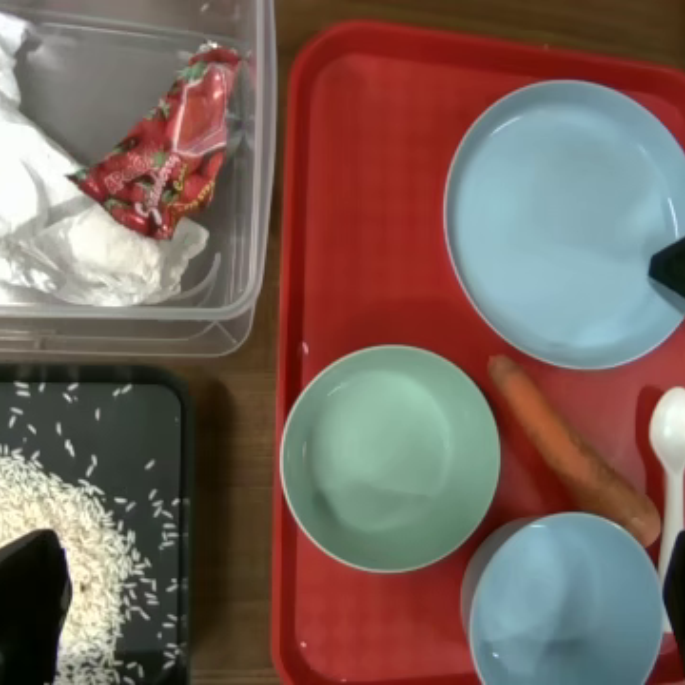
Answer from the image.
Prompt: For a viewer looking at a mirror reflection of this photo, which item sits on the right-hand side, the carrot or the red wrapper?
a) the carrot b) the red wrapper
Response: b

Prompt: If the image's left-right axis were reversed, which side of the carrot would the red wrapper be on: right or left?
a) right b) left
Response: a

